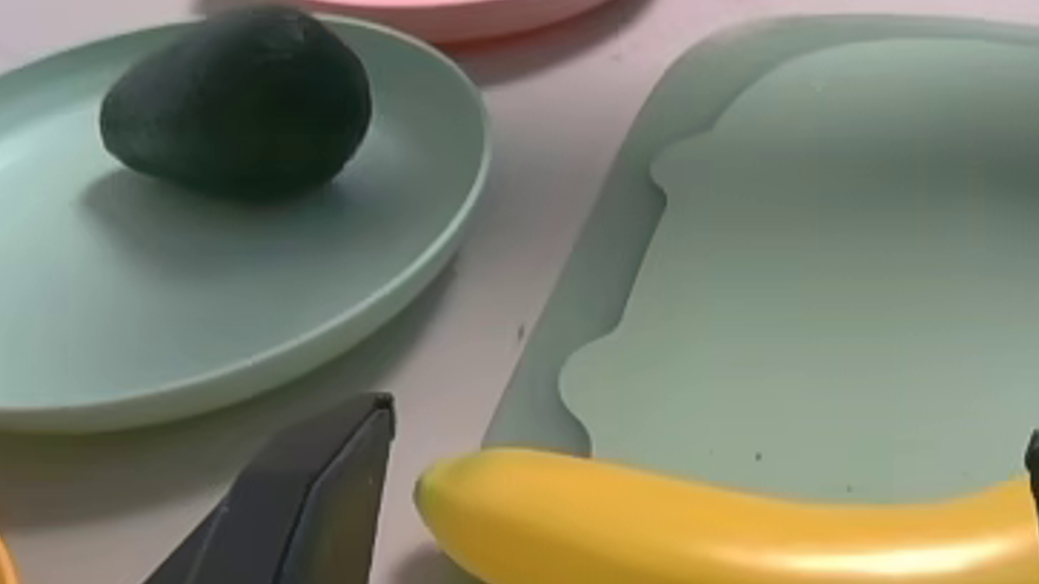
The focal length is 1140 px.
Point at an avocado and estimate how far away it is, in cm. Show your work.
Position in the image: (247, 110)
Opposite edges: (104, 104), (370, 104)
Apparent span = 370 - 104 = 266 px
True span ≈ 7.9 cm
Distance from the camera = focal length * true span / apparent span = 1140 * 7.9 / 266 = 33.9 cm
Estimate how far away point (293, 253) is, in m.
0.333
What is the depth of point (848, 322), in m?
0.297
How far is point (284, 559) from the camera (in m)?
0.092
